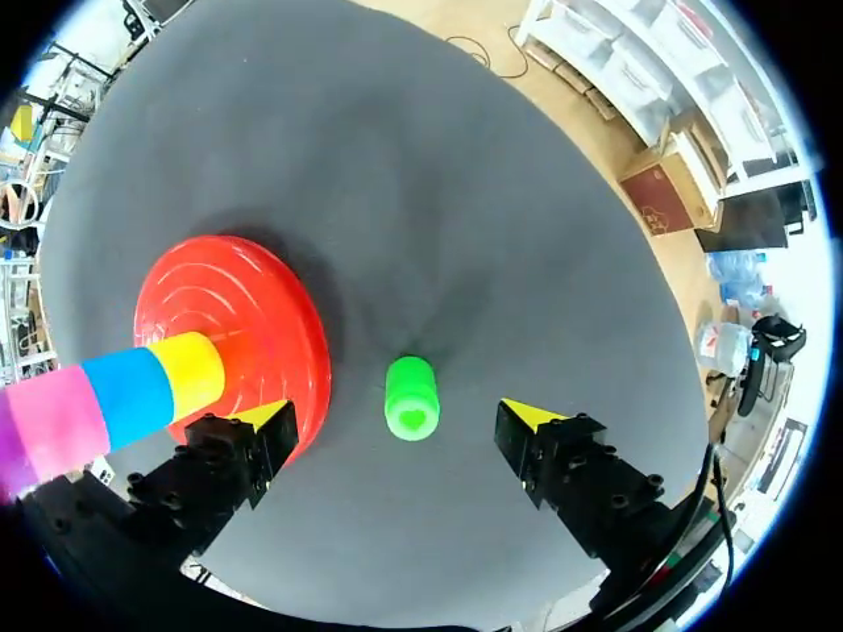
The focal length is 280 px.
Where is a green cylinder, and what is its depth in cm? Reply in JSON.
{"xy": [411, 407], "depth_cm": 11.5}
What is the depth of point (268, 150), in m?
0.154
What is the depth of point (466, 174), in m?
0.154
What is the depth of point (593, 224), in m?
0.155
